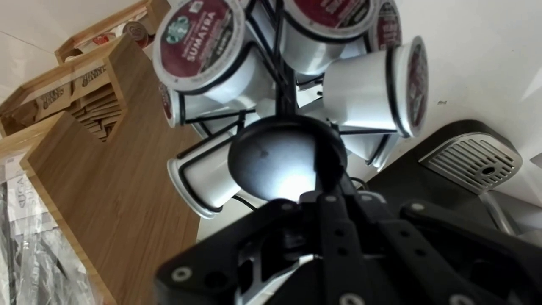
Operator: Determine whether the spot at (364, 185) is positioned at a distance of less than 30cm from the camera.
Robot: No
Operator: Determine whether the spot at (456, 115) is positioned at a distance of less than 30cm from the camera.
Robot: No
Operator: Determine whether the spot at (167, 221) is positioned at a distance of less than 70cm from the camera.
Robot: Yes
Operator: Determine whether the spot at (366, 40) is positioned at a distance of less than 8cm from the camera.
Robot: No
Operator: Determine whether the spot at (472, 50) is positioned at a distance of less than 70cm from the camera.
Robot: Yes
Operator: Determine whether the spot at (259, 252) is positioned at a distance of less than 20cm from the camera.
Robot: Yes
